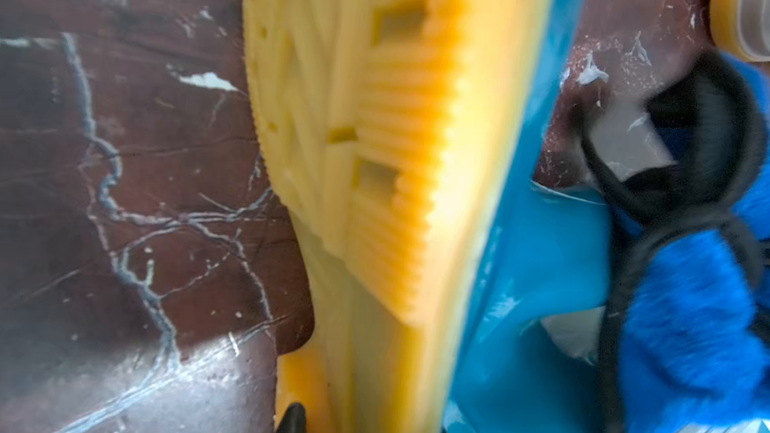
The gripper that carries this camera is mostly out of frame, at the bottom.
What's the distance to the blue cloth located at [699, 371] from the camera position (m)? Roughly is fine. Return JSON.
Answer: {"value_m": 0.14}
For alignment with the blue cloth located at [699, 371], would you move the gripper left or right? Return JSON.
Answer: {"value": "right"}
